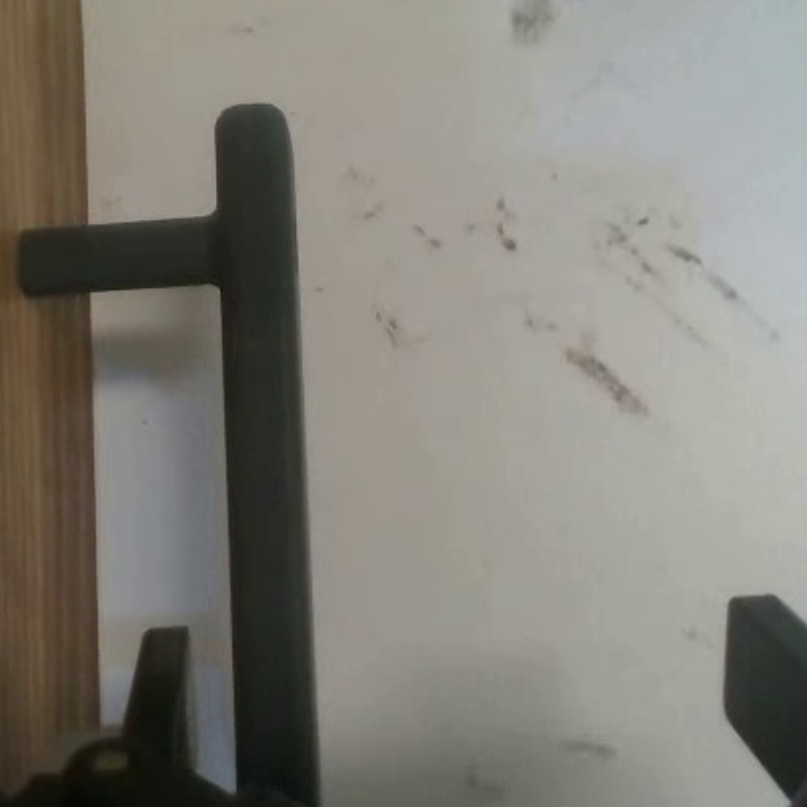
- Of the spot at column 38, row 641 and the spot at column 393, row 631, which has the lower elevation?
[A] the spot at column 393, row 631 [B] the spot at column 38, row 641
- [A]
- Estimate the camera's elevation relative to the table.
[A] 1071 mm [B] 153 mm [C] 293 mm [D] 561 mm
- [C]
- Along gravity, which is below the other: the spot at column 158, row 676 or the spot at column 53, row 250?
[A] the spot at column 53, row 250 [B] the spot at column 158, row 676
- [A]
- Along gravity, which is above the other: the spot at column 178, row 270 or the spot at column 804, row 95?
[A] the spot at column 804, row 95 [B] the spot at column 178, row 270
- [B]
